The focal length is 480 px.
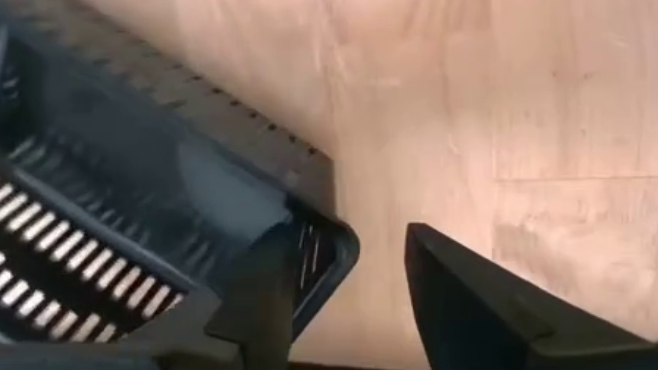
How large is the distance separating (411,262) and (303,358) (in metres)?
0.106

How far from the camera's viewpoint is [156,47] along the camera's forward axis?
0.488 ft

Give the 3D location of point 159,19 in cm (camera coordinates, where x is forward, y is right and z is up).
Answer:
(14.5, -5.3, 5.2)

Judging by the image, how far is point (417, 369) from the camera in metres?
0.181

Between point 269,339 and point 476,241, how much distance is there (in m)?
0.098

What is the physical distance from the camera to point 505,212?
0.149 meters

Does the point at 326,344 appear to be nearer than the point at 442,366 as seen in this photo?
No

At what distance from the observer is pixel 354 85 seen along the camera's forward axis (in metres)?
0.142

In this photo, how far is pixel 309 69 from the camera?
5.61 inches

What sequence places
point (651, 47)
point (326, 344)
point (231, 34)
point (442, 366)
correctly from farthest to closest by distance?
point (326, 344), point (231, 34), point (651, 47), point (442, 366)

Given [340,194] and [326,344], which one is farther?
[326,344]

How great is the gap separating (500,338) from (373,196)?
0.301ft

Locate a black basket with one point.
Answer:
[56,176]

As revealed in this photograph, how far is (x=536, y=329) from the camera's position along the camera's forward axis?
6.2 cm

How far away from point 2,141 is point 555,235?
197mm

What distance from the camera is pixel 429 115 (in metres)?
0.141

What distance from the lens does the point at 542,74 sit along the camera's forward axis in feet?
0.426

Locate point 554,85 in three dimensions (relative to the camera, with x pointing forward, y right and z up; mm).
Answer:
(131, 61, 27)
